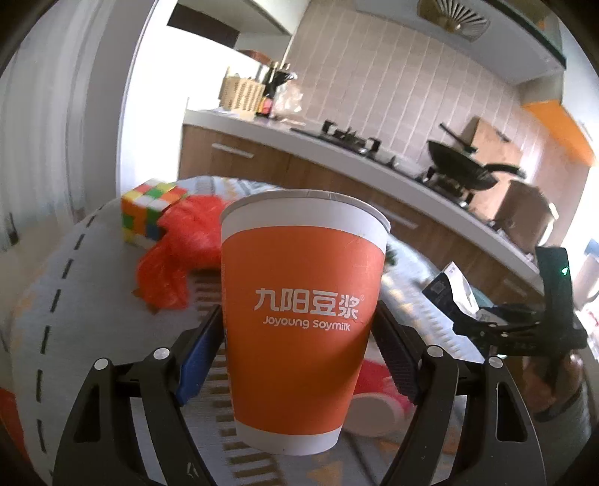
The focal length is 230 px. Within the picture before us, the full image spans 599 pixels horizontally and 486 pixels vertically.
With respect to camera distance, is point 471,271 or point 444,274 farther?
point 471,271

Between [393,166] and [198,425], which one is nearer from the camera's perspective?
[198,425]

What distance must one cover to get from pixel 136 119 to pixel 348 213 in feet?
2.133

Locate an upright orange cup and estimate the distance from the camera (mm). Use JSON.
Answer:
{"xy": [303, 317], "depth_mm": 72}

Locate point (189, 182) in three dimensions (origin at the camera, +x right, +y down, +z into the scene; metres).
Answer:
(-0.182, -0.108, 0.343)

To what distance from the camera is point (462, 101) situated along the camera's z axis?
2.344ft

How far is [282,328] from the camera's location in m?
0.071

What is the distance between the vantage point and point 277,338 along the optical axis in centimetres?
7.1

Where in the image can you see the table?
(74,298)

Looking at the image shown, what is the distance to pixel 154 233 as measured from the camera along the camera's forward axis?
0.189m

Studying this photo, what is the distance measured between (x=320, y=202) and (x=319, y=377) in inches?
2.36

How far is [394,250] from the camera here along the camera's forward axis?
398mm

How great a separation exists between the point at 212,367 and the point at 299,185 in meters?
0.518

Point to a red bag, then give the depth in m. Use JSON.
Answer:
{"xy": [187, 253], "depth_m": 0.157}

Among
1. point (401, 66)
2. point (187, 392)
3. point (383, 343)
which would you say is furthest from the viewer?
point (401, 66)

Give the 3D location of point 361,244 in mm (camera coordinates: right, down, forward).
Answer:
(22, -1, 80)

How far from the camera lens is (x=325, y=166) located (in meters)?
0.538

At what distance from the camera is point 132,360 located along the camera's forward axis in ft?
0.386

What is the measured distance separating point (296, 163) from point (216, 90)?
0.456 meters

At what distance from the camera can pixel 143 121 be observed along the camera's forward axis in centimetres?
44.7
